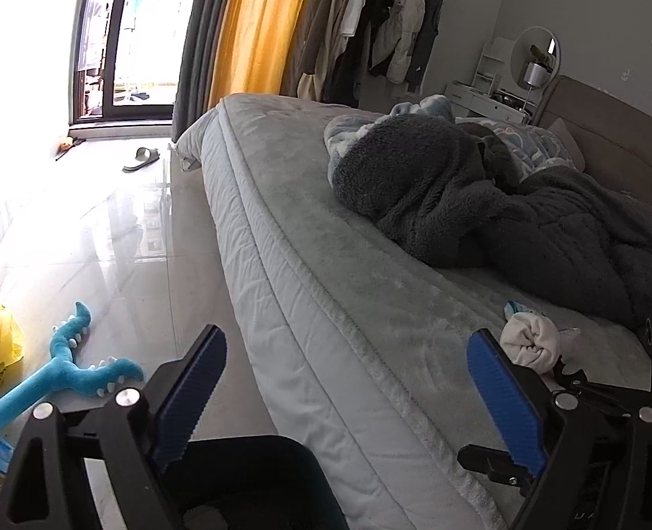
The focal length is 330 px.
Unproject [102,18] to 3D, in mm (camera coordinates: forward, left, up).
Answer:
(1246, 1406, 1445)

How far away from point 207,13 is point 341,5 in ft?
2.29

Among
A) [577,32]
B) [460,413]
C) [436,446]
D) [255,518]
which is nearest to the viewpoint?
[436,446]

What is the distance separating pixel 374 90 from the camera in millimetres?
2033

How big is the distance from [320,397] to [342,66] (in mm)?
1756

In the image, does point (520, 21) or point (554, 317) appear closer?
point (554, 317)

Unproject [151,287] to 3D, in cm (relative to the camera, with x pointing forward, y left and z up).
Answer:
(85.2, 49.4, -7.0)

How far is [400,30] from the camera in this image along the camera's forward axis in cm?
159.1

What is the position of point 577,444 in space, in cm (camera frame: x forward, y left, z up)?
(5.3, -5.7, -4.4)

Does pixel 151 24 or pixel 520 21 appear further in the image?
pixel 520 21

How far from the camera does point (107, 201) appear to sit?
1.11m

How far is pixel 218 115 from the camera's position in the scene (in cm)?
97.1

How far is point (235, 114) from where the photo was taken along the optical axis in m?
0.85

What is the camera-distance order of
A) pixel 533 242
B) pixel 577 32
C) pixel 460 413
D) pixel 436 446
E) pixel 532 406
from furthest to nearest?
1. pixel 577 32
2. pixel 533 242
3. pixel 460 413
4. pixel 436 446
5. pixel 532 406

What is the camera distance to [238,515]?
417 mm

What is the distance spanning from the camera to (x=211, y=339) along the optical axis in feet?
0.35

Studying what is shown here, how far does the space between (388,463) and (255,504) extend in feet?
1.16

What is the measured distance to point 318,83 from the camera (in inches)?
62.60

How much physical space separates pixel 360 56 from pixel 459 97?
101.0 centimetres

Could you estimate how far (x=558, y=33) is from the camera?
5.015 feet

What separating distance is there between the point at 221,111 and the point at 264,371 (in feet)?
2.80

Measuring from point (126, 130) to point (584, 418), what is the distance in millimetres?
2178
